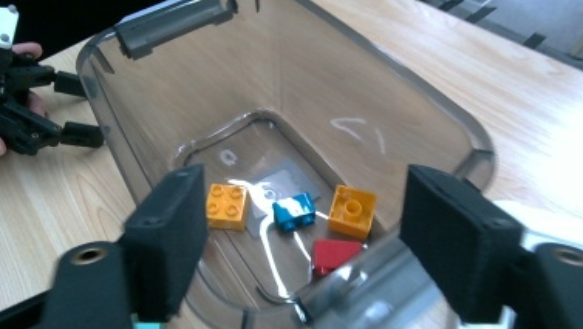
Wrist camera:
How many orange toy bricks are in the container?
There are two orange toy bricks in the container.
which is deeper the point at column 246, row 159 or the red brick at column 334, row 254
the point at column 246, row 159
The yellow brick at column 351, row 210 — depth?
0.267 m
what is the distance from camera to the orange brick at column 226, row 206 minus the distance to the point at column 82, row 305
0.215 m
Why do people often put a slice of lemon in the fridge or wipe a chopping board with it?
Lemon helps to reduce unpleasant smells.
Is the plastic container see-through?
Yes, the plastic container is see-through.
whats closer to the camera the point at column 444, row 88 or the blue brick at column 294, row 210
the blue brick at column 294, row 210
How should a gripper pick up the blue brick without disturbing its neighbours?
Lower the gripper from above, close it gently on two opposite sides of the brick, and lift straight up.
